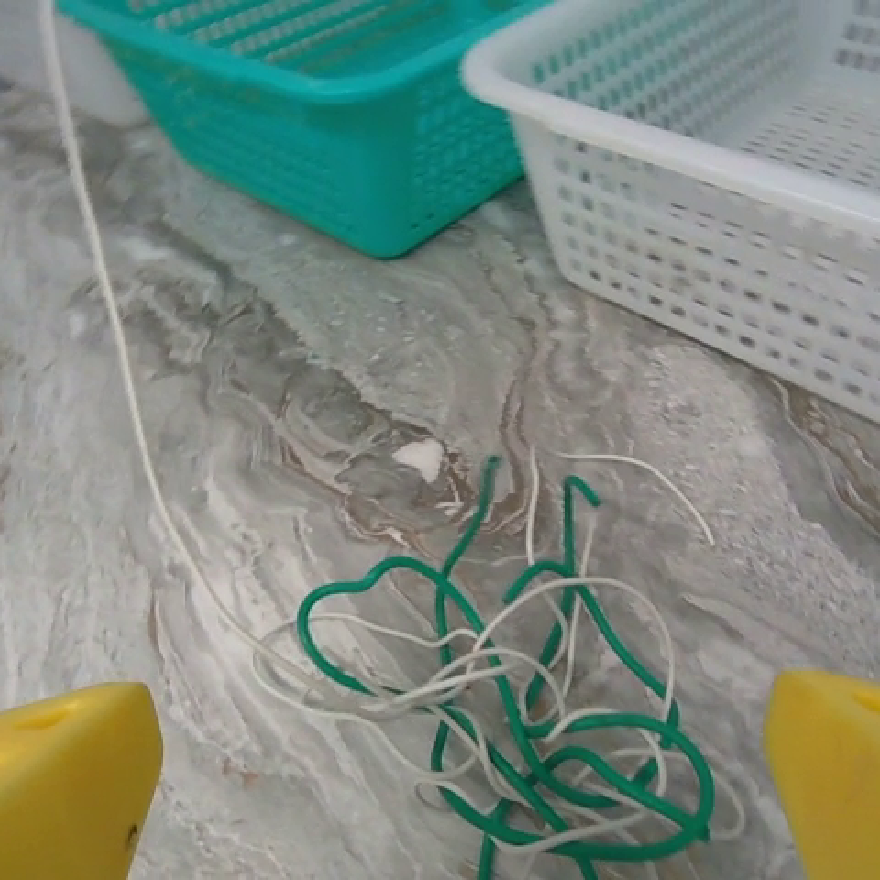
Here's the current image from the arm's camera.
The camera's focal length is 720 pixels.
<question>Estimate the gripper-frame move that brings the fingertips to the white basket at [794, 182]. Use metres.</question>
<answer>Go 0.10 m right, 0.05 m up and 0.14 m forward.</answer>
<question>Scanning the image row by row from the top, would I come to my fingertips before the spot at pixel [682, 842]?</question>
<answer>Yes.</answer>
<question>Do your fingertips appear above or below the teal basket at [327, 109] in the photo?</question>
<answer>The fingertips appear below the teal basket at [327, 109] in the photo.</answer>
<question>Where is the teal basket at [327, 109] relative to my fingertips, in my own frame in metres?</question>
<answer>0.05 m left, 0.07 m up and 0.24 m forward to reach the teal basket at [327, 109].</answer>
